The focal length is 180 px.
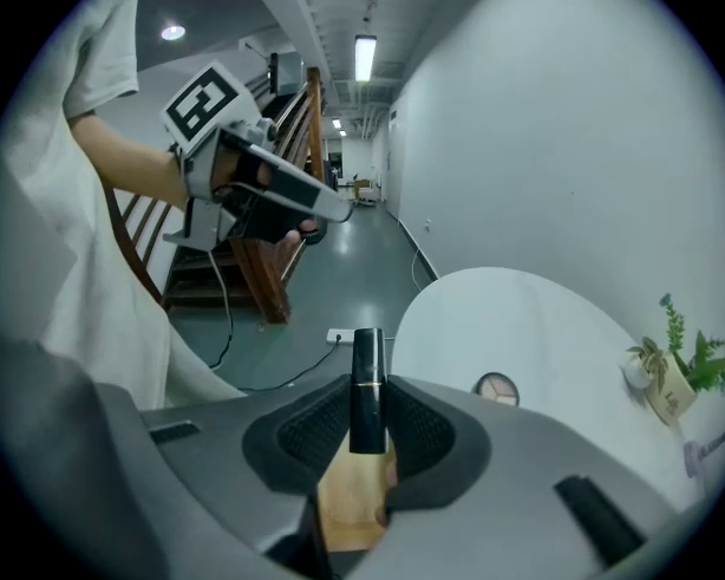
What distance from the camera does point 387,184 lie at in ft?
11.068

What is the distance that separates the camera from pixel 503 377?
145 mm

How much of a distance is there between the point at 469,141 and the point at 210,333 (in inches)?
86.68

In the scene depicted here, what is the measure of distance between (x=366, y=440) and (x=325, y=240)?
2411 mm

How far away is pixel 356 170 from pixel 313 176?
2.450 m

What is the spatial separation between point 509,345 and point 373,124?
17.209 ft

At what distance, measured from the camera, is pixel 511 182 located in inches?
22.24

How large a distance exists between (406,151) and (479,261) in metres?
2.191

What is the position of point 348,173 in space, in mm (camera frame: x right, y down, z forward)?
(-390, -3124, 4280)

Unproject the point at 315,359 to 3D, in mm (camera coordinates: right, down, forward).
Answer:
(-279, 414, 1012)

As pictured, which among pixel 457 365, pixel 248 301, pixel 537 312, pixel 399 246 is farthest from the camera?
pixel 399 246

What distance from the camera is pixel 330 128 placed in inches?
143.59

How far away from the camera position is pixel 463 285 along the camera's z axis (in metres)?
0.298

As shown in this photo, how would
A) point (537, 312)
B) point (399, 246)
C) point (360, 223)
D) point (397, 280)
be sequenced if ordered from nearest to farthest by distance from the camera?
1. point (537, 312)
2. point (397, 280)
3. point (399, 246)
4. point (360, 223)

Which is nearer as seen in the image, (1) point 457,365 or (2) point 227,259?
(1) point 457,365

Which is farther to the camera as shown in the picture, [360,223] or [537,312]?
[360,223]

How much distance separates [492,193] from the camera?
0.700 m

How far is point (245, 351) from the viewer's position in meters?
1.027

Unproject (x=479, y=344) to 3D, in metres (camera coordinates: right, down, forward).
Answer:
(0.152, 0.071, 0.200)

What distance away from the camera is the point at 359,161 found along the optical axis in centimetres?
409.2

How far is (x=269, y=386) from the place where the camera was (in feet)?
2.842

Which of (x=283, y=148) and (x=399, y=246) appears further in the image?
(x=399, y=246)

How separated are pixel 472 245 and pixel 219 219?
3.725 feet
